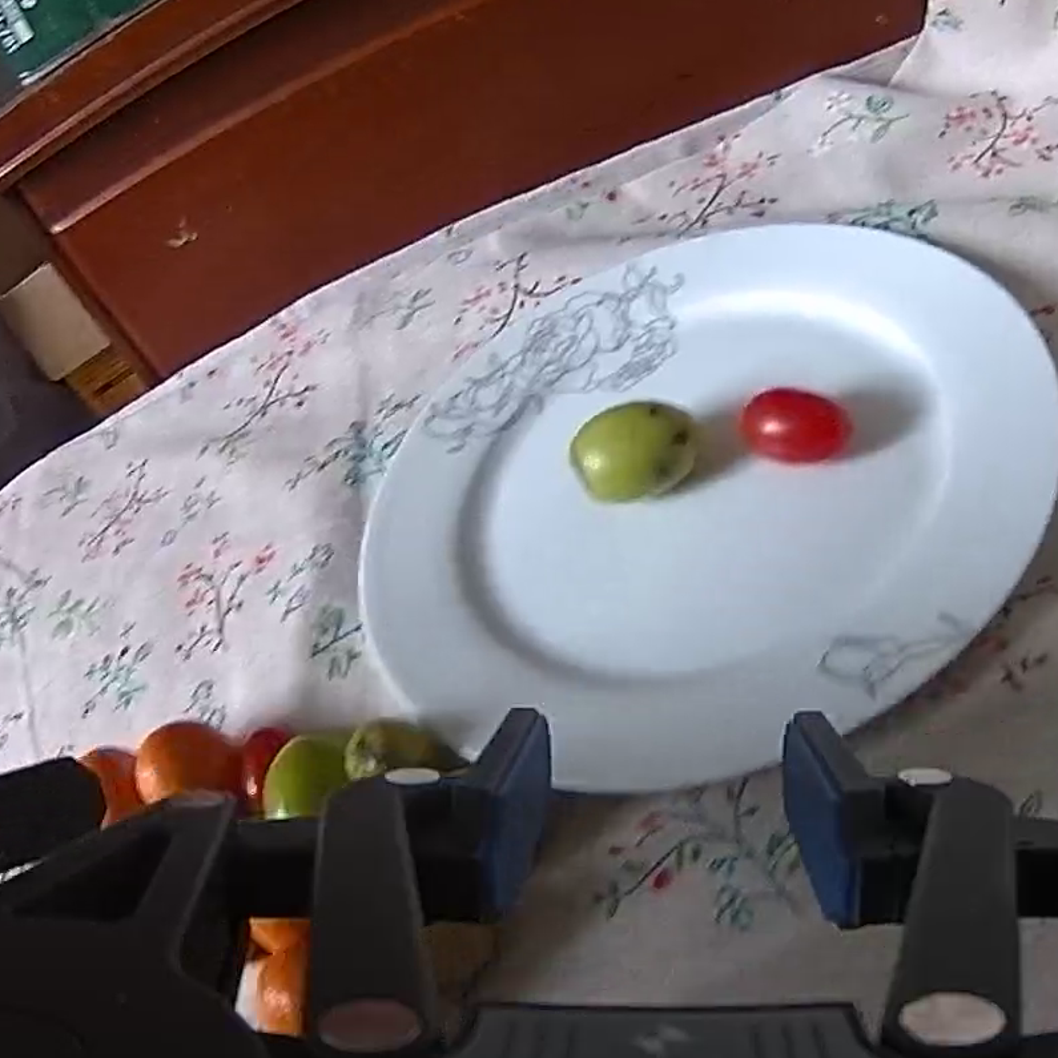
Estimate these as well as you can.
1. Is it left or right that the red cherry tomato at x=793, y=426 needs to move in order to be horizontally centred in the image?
left
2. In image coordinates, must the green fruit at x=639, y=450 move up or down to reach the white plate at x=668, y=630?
down
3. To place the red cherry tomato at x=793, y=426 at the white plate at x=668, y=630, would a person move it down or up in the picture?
down
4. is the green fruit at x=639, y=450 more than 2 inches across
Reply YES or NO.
NO
